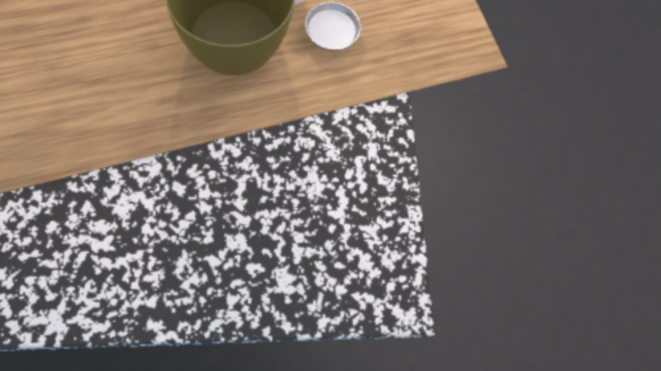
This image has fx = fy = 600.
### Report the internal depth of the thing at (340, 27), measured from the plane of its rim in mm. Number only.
10

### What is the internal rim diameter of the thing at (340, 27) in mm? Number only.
67

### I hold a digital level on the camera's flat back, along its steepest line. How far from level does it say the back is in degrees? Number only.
19

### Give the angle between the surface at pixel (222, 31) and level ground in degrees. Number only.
0

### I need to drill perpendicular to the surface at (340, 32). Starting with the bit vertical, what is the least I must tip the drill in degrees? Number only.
0

